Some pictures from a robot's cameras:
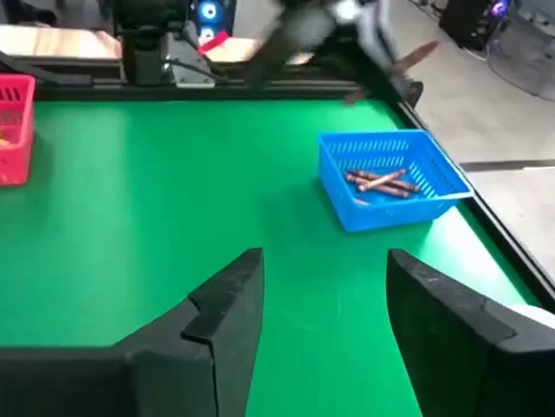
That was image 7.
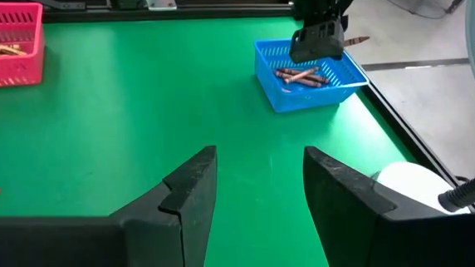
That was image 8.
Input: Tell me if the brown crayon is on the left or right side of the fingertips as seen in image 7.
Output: right
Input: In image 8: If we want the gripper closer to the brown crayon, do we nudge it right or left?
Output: right
